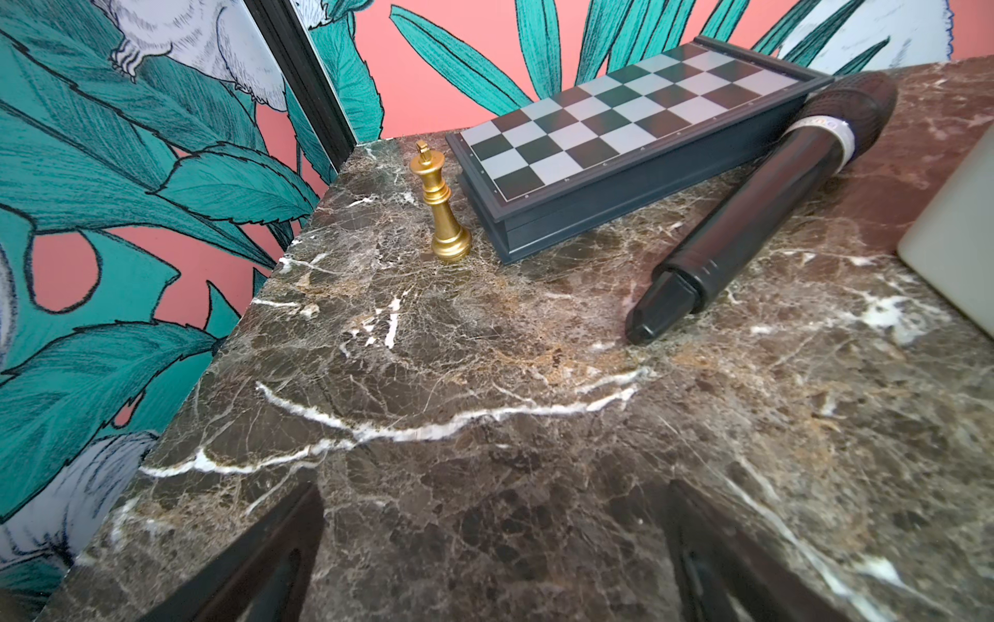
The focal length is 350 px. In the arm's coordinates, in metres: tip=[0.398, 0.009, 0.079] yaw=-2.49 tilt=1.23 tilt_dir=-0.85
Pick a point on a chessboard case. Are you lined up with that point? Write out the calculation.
Chessboard case: pixel (618, 123)
Where the gripper would land if lowered vertically: (518, 549)
Error right in the picture ≈ 0.095 m
Error up in the picture ≈ 0.235 m
Picture right, in the arm's axes = (cos(yaw), sin(yaw)) = (cos(-2.49), sin(-2.49)) = (-0.795, -0.606)
Picture up, in the arm's axes = (-sin(yaw), cos(yaw)) = (0.606, -0.795)
Move = error right · picture right + error up · picture up = 0.095 · (-0.795, -0.606) + 0.235 · (0.606, -0.795) = (0.067, -0.244) m
Goal = tip + move = (0.398, 0.009) + (0.067, -0.244) = (0.465, -0.235) m
Distance to move = √(0.067² + (-0.244)²) = 0.253 m
Lined up (within 0.02 m)? 0.253 ≥ 0.02, so no
